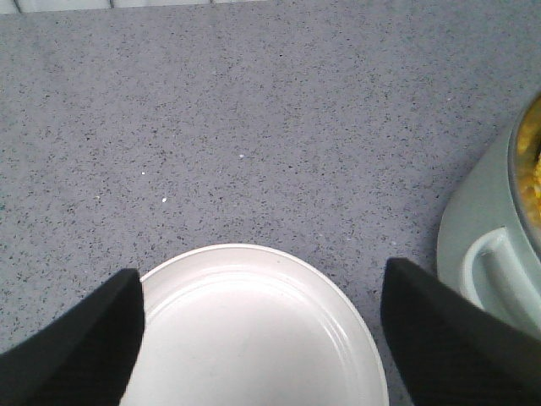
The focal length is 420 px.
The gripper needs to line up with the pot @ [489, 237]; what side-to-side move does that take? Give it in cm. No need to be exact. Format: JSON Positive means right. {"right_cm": 12}
